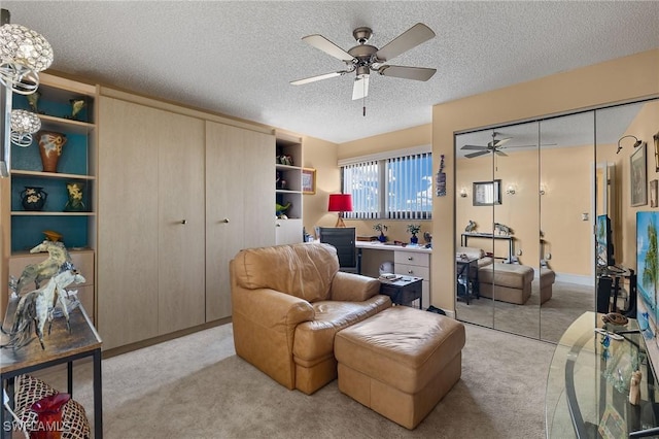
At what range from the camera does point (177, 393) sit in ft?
6.81

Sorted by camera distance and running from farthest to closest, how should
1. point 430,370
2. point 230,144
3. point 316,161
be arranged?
1. point 316,161
2. point 230,144
3. point 430,370

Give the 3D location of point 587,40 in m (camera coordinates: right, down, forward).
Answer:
(1.86, -1.29, 2.20)

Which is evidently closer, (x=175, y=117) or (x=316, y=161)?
(x=175, y=117)

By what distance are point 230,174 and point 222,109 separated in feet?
2.83

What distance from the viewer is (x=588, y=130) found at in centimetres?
266

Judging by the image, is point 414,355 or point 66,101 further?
point 66,101

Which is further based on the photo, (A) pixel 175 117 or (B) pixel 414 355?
(A) pixel 175 117

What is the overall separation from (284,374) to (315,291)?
824mm

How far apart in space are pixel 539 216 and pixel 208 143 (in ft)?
11.2

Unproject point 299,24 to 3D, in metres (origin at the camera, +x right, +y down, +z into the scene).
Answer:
(-0.20, -1.28, 2.01)

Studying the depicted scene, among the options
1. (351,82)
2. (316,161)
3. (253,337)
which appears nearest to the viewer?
(253,337)

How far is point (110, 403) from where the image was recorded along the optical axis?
195 centimetres

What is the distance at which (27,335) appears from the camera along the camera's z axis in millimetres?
1212

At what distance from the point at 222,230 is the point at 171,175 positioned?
773 mm

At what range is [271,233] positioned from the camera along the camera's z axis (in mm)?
3850

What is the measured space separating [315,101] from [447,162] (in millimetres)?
1652

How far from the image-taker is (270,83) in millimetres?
2912

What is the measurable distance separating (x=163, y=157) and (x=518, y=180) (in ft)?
11.5

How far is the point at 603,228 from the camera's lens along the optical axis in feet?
8.48

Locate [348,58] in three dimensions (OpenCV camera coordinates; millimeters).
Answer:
(127, -1077, 2039)

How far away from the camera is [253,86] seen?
296cm

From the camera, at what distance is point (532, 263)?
3.00m
